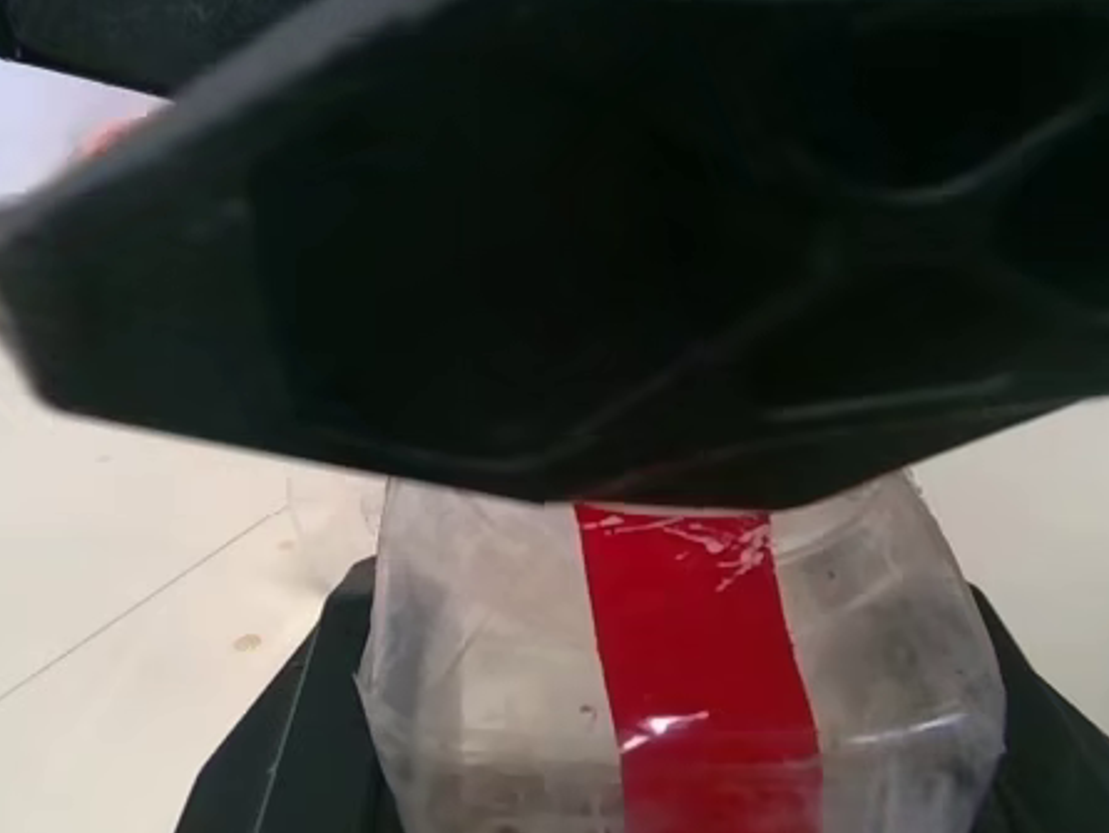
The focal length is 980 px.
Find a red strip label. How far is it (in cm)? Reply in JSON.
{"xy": [712, 717], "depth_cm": 5.7}
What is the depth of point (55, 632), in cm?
29.0
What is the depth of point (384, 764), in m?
0.062
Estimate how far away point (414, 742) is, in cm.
6.0
